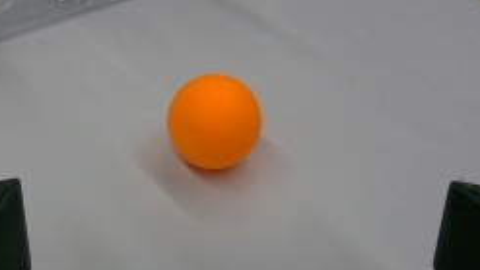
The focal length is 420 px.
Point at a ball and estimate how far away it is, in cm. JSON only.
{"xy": [216, 119], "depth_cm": 16.4}
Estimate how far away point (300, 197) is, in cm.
18.4
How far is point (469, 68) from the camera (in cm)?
25.8
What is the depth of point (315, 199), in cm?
18.4
